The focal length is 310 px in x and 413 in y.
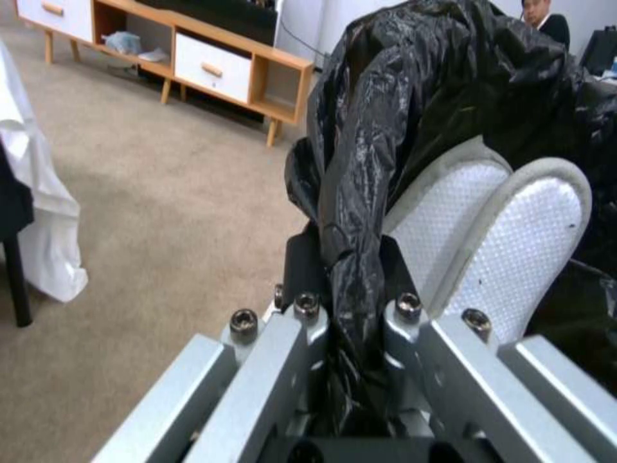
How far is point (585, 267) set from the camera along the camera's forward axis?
20.9 cm

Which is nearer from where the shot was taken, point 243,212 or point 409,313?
point 409,313

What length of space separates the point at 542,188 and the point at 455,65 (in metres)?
0.072

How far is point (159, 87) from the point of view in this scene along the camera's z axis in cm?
214.2

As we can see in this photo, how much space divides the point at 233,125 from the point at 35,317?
4.748 ft

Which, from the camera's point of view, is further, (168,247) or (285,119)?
(285,119)

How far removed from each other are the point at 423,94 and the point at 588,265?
0.539 ft

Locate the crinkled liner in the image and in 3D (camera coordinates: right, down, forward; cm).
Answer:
(360, 193), at (1.7, -0.9, 10.3)

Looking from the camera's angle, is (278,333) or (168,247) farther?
(168,247)

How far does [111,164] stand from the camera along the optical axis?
128.2 centimetres

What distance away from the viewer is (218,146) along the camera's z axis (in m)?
1.704

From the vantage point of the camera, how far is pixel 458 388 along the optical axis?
0.073 metres

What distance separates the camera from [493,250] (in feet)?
0.583

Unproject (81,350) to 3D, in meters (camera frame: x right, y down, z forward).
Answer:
(-0.506, 0.199, 0.696)

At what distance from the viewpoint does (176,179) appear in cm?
133.8

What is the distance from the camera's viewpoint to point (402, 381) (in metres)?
0.089

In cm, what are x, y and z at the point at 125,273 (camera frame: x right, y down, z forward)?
(-51.9, 8.9, 88.8)

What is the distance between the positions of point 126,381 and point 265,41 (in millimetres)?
1794
